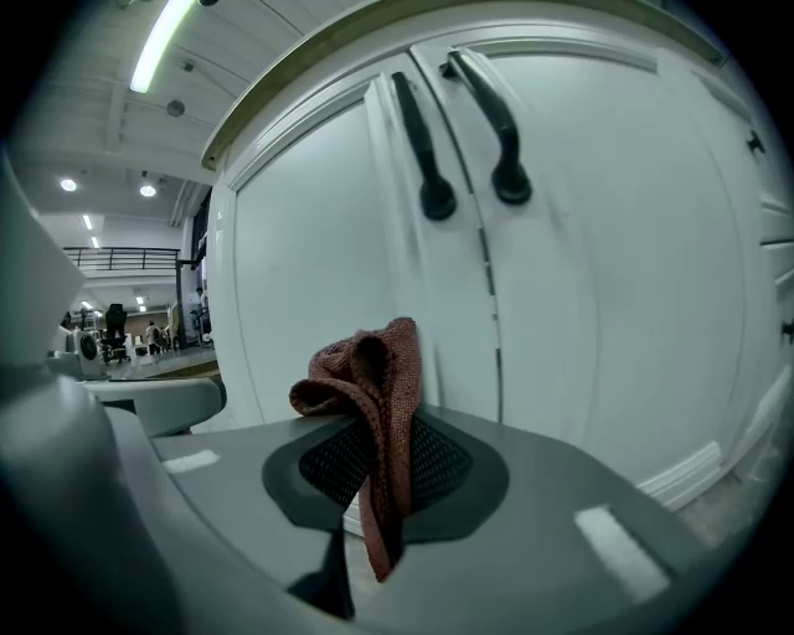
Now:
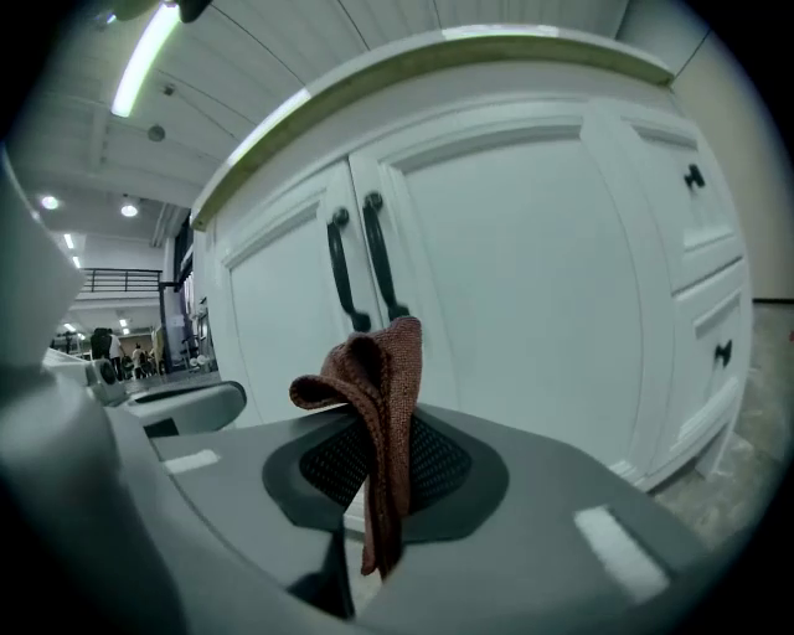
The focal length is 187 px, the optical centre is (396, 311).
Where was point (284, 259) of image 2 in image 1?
[311, 154]
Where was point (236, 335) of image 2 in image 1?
[233, 271]
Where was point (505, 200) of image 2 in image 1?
out of view
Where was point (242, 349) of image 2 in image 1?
[239, 289]
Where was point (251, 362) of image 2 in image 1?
[247, 306]
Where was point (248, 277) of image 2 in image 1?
[259, 192]
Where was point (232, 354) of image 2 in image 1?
[227, 298]
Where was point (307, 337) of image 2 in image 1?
[331, 250]
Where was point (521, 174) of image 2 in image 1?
out of view
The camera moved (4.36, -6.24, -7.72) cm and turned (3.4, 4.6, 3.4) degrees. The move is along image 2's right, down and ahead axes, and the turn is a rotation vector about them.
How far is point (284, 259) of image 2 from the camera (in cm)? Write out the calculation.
In image 1: (311, 154)
Lens distortion: too large to triangulate
Depth by eye ≈ 20.6 cm
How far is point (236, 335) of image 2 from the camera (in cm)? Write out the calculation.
In image 1: (233, 271)
Lens distortion: too large to triangulate
Depth by eye ≈ 24.0 cm
